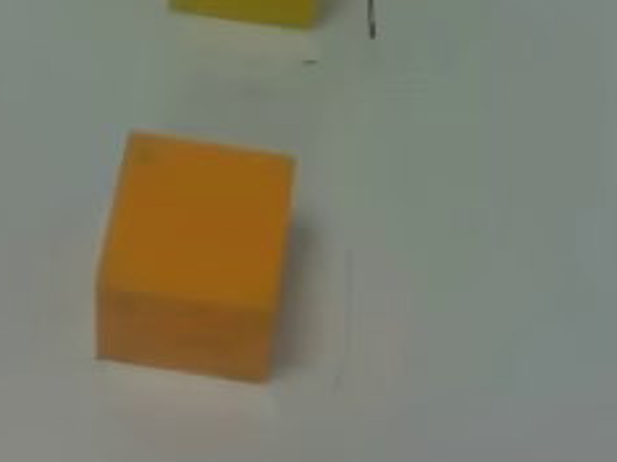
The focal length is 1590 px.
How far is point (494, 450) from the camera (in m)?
0.383
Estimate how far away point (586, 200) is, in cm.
42.7
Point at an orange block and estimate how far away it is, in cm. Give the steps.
Position in the image: (198, 227)
Edge pixels: (177, 368), (209, 144)
Apparent size = √((209 - 177)² + (368 - 144)²) = 226 px
Physical size ≈ 5.4 cm
Depth = focal length × physical size / apparent size = 1590 × 5.4 / 226 = 38.0 cm
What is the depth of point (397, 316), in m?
0.402
